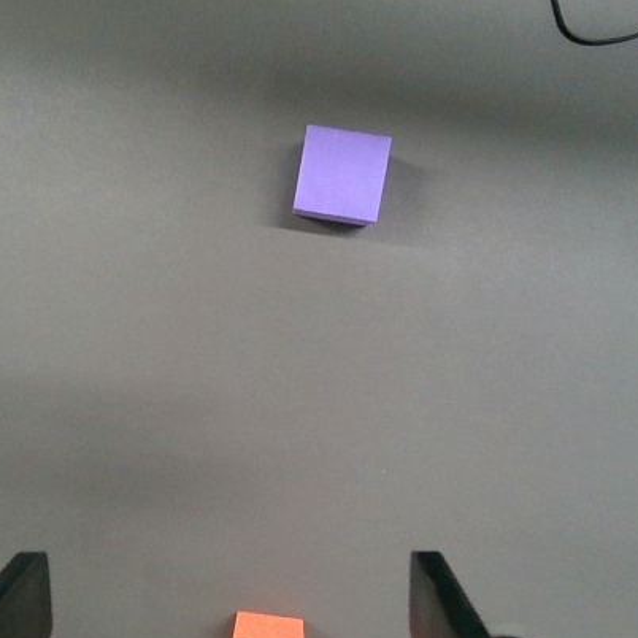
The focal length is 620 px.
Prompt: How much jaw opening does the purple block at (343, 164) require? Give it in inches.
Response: 2.3 inches

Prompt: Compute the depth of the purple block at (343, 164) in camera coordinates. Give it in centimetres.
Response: 43.4 centimetres

